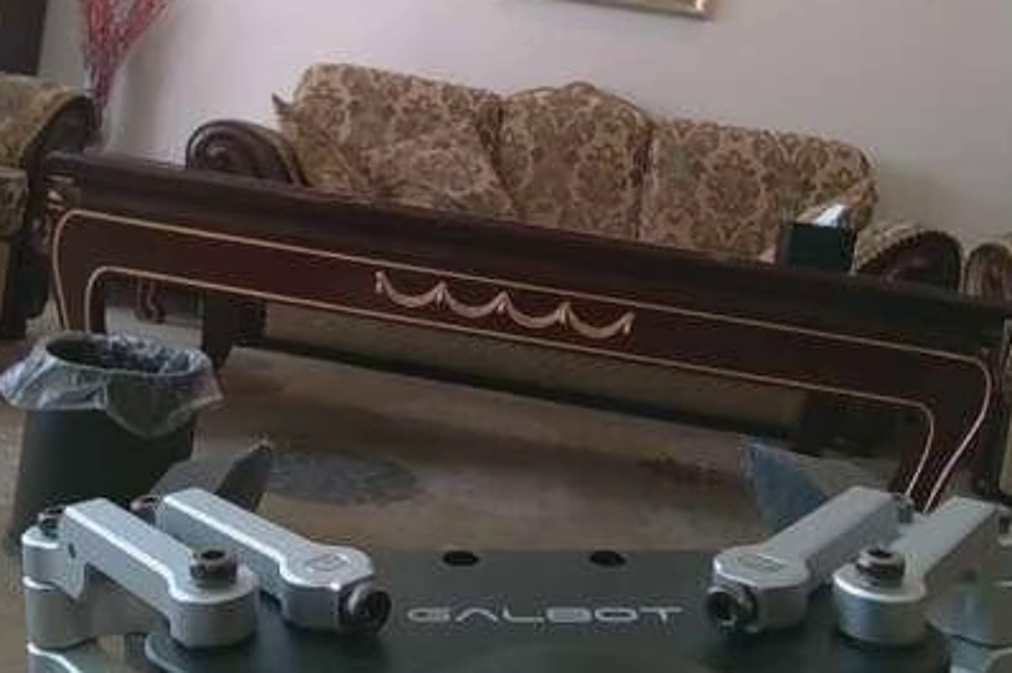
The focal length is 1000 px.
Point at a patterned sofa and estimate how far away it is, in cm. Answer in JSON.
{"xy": [553, 163], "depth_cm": 350.3}
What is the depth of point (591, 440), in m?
2.457
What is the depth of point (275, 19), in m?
3.925
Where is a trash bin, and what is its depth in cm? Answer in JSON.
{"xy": [102, 425], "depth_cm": 121.4}
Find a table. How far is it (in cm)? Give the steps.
Position in the image: (527, 303)
Opposite edges: (50, 220), (997, 411)
Span in the image = sqrt((997 - 50)**2 + (411 - 220)**2) = 966 px
Physical span ~ 169.5 cm
Depth = focal length * physical span / span in the image = 1000 * 169.5 / 966 = 175.5 cm
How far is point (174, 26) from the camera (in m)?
3.967
